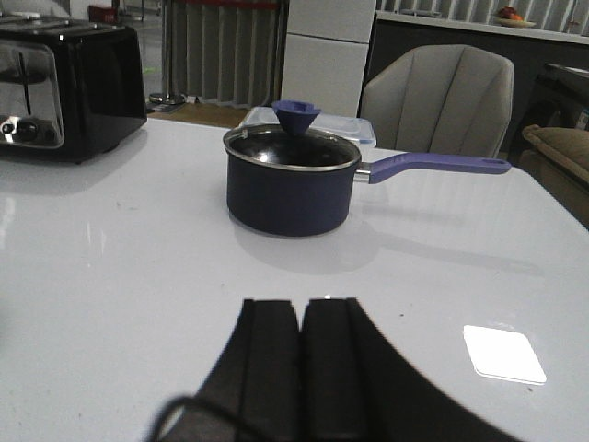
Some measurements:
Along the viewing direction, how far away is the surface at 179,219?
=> 22 inches
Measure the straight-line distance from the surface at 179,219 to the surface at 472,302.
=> 14 inches
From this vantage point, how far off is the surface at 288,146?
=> 22 inches
